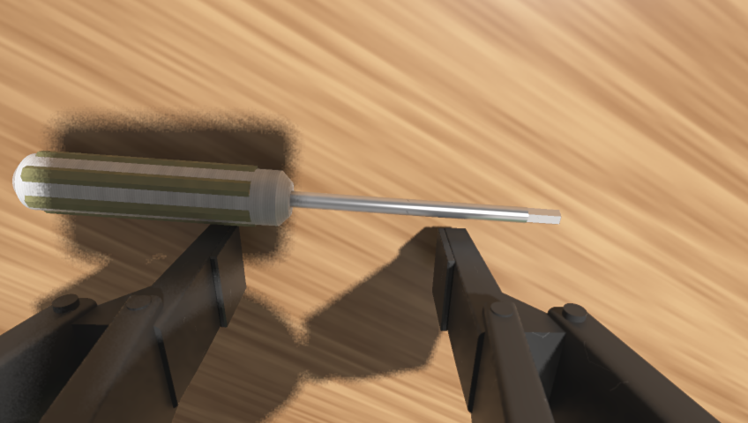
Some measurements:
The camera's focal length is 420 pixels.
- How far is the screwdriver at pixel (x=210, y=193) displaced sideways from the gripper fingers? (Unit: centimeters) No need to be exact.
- 3 cm to the left
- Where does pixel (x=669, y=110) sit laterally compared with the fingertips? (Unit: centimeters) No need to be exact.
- 10 cm to the right
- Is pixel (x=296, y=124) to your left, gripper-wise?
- Yes
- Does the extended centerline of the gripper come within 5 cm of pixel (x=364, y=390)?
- No
